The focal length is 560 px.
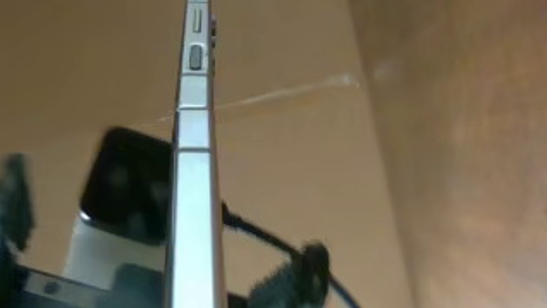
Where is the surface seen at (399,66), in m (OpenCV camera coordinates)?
(0.137, -0.097, 0.637)

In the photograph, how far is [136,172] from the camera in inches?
9.22

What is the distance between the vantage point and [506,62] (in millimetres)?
365

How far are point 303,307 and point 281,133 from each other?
2.414 ft

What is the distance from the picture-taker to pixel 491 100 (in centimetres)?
40.2

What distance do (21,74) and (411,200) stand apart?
2.187ft

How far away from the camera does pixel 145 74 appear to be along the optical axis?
900 millimetres

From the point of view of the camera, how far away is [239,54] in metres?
0.89

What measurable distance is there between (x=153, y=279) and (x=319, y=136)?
0.69 meters

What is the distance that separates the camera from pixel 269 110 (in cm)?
88.5

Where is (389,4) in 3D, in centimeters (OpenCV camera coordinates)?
(12.3, -16.2, 62.4)

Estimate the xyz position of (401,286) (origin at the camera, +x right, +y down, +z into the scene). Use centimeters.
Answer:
(19.1, 20.1, 87.6)

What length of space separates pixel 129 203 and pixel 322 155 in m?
0.67

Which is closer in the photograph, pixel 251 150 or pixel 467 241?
pixel 467 241

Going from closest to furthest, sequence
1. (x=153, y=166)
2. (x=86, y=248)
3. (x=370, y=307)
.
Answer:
(x=86, y=248) < (x=153, y=166) < (x=370, y=307)

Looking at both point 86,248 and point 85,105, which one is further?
point 85,105

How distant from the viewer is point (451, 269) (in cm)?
59.1

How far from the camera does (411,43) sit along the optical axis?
56.5 centimetres

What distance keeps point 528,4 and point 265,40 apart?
58.5cm

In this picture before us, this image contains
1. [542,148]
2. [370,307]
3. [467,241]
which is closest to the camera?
[542,148]

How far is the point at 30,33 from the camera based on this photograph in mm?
918

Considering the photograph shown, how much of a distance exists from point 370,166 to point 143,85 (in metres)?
0.38

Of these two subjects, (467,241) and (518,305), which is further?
(467,241)
